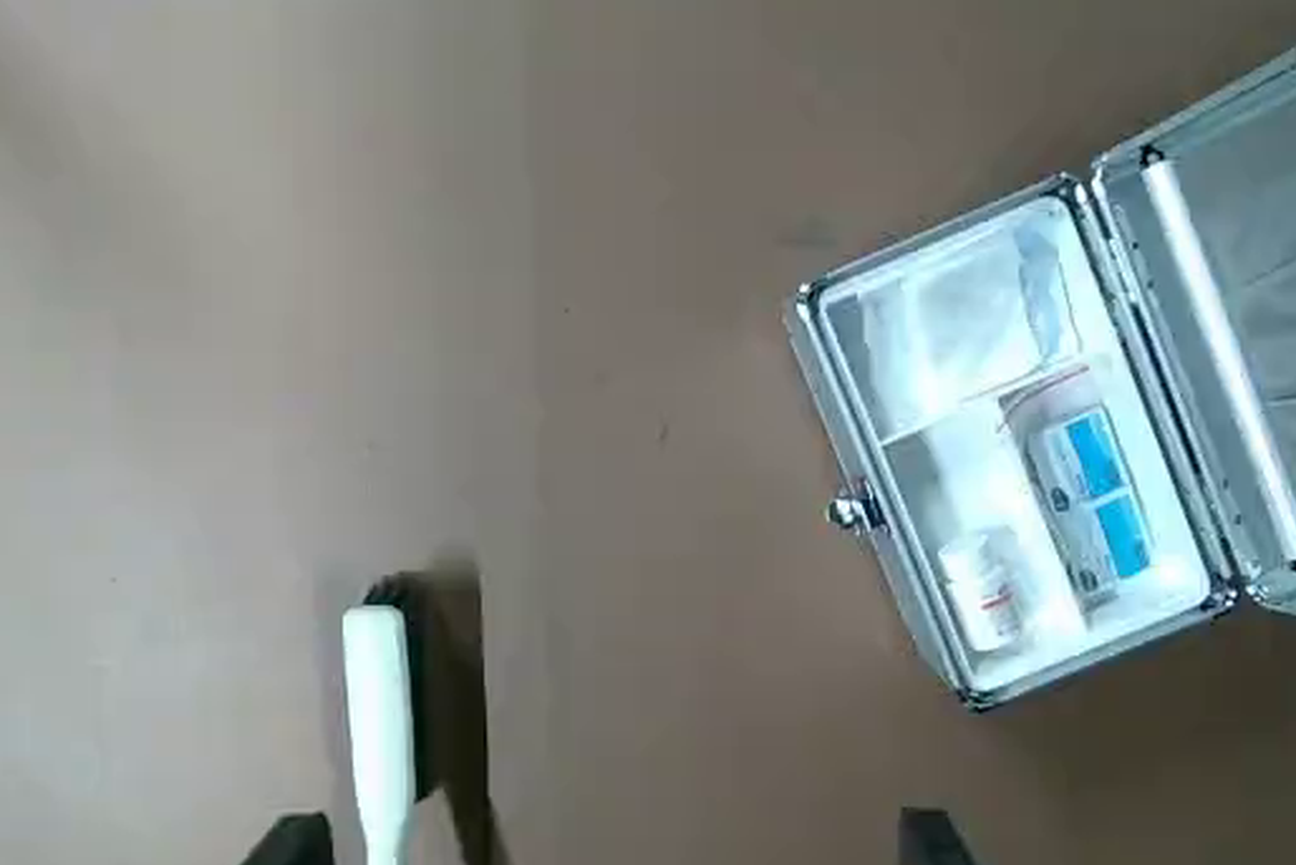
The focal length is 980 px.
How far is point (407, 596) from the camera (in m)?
0.65
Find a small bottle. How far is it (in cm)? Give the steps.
Pixel: (974, 576)
Edges: (964, 539), (1000, 647)
Size in pixels = sqrt((1000 - 964)^2 + (647 - 539)^2) = 114 px
True size: about 6.1 cm
Depth = focal length * true size / size in pixels = 980 * 6.1 / 114 = 52.4 cm
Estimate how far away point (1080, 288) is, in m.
0.52
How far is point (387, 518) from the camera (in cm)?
64.2
